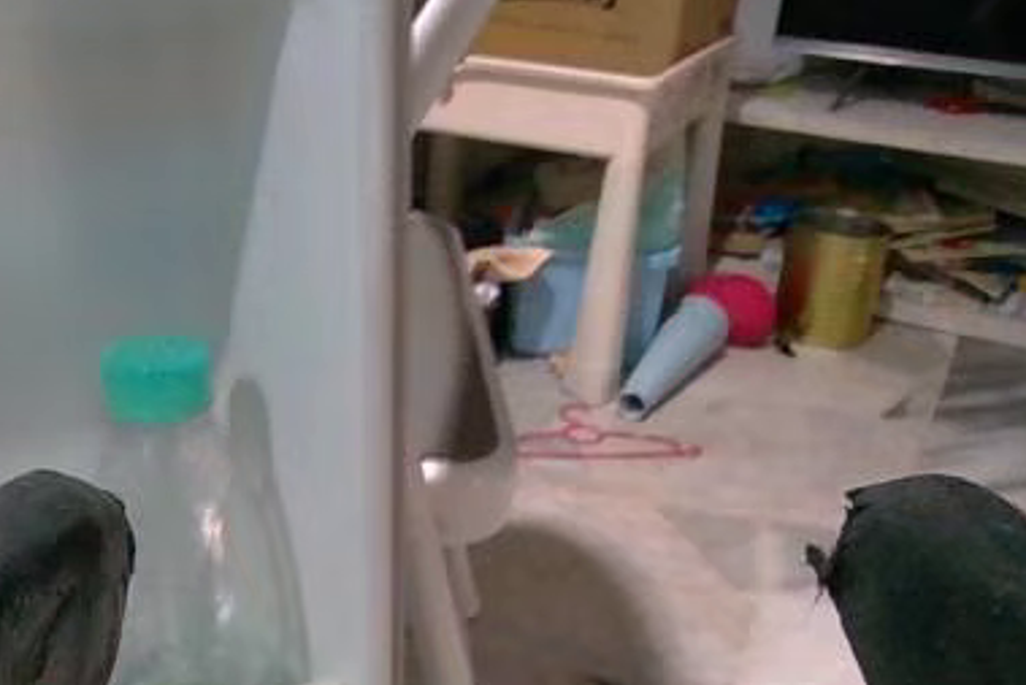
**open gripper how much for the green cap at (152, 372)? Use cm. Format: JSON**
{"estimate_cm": 3}

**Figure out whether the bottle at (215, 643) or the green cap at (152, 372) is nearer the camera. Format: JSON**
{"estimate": "green cap"}

